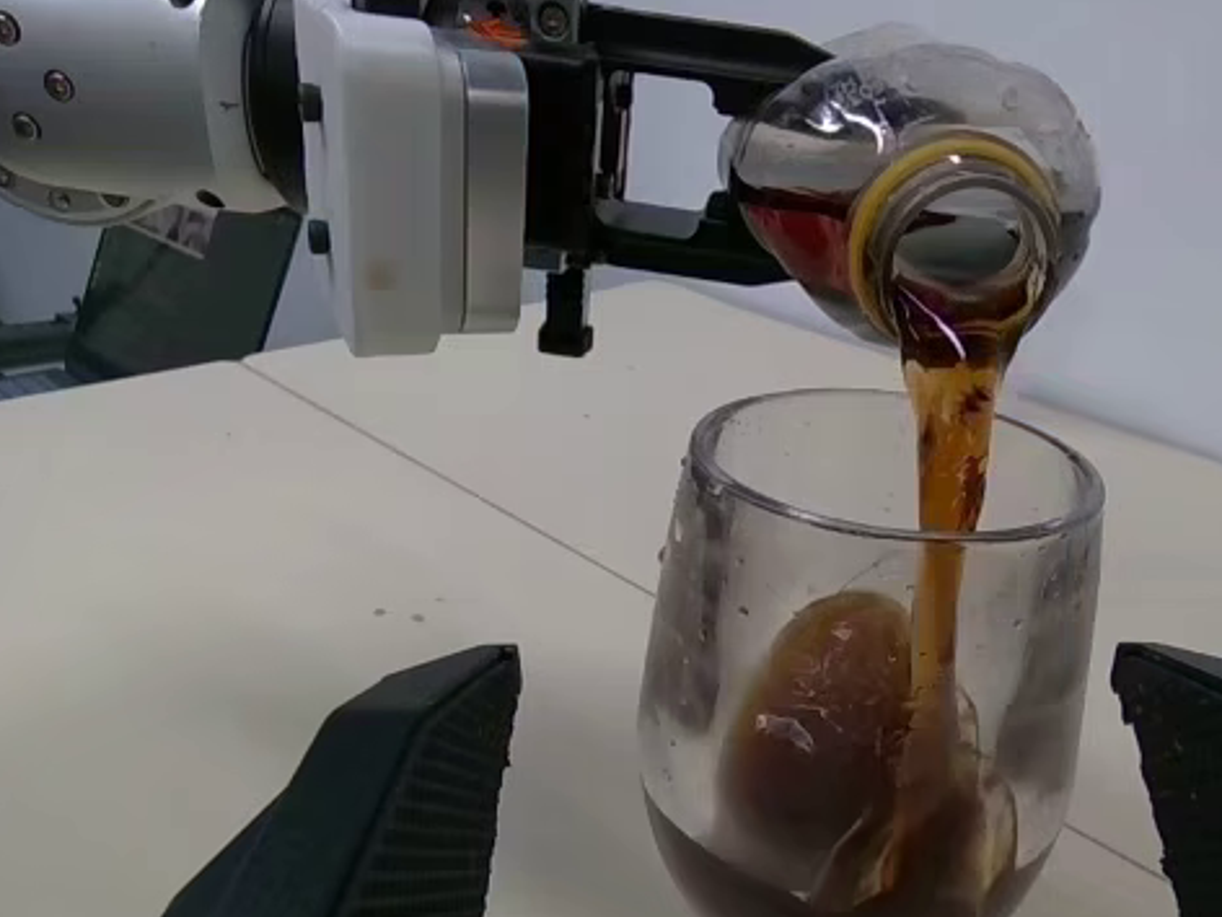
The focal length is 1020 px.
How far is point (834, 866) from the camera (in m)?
0.143
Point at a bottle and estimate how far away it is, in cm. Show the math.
Position in the image: (920, 172)
Edges: (804, 285), (1057, 87)
Apparent size = sqrt((1057 - 804)^2 + (285 - 87)^2) = 321 px
True size ≈ 4.6 cm
Distance = focal length * true size / apparent size = 1020 * 4.6 / 321 = 14.6 cm
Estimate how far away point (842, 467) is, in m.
0.162
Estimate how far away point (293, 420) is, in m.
0.563
